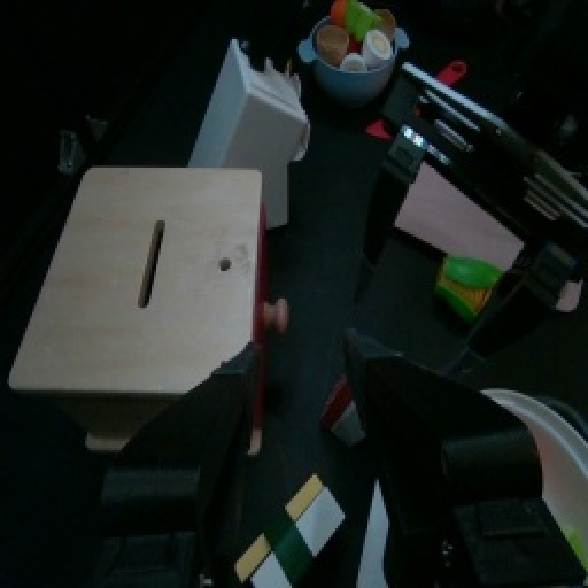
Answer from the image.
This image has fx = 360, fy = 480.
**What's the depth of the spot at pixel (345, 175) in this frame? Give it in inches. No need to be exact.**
About 17in.

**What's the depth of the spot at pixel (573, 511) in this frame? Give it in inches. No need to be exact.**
About 10in.

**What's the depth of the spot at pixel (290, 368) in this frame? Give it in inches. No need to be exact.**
About 13in.

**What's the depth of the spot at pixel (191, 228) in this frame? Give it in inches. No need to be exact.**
About 11in.

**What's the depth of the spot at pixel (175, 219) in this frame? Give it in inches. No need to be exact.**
About 11in.

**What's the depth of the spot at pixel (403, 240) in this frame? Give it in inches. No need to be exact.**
About 16in.

